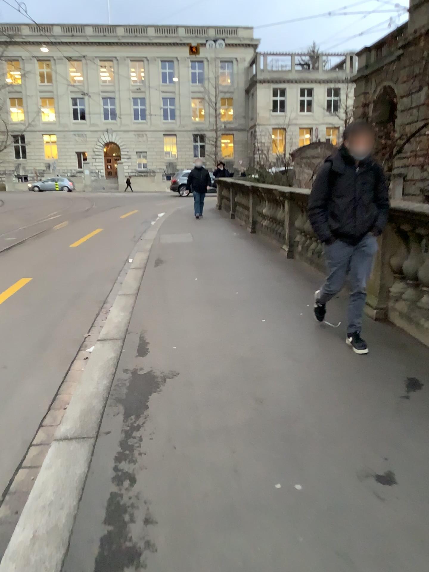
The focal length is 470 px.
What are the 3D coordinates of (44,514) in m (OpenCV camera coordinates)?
(-0.74, 1.03, 2.08)

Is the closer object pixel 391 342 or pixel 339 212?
pixel 339 212

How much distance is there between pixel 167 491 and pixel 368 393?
4.81 feet

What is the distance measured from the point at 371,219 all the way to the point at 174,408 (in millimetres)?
2011

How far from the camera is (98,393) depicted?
3.19 metres

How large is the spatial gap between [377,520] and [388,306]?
267 cm

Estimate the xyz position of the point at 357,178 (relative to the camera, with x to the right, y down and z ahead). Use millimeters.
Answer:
(1075, -754, 3531)

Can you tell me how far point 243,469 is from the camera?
2.31m

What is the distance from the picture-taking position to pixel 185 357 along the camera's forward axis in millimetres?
3707

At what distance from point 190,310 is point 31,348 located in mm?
1549

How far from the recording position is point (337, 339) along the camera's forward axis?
392cm

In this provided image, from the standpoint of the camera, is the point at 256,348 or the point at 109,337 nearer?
the point at 256,348

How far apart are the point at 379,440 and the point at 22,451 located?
6.53 ft

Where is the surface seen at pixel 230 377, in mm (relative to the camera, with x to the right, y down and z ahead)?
(116, 688, 3320)

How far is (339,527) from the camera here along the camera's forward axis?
192 centimetres

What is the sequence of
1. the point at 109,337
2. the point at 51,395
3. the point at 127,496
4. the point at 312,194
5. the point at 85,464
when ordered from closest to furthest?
1. the point at 127,496
2. the point at 85,464
3. the point at 51,395
4. the point at 312,194
5. the point at 109,337

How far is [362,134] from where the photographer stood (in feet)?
11.6

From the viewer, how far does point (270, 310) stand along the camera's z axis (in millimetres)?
4734

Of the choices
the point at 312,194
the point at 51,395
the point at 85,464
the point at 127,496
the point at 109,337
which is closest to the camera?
the point at 127,496

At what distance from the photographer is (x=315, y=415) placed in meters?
2.77

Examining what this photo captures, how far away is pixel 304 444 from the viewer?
8.18 feet

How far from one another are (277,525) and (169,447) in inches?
30.3
